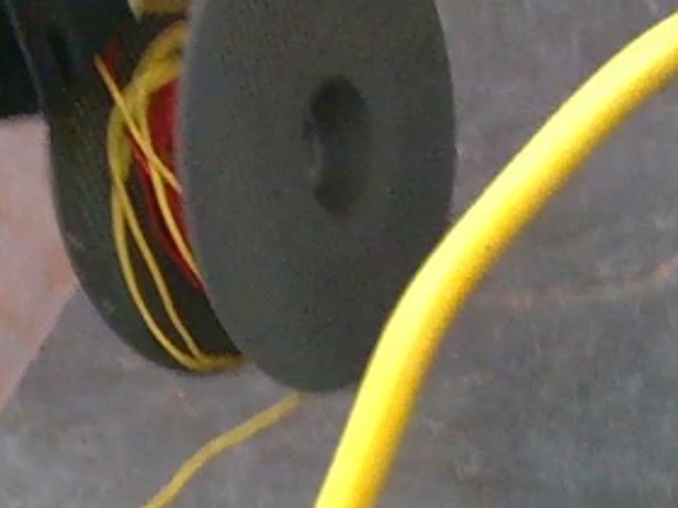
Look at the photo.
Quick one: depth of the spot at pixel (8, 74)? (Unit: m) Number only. 0.290
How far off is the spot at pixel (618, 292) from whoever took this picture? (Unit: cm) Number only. 51.1
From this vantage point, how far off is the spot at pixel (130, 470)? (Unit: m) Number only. 0.613
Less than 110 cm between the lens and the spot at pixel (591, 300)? Yes
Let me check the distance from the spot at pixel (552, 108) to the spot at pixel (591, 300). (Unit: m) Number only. 0.144
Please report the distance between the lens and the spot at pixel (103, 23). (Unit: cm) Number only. 32.5
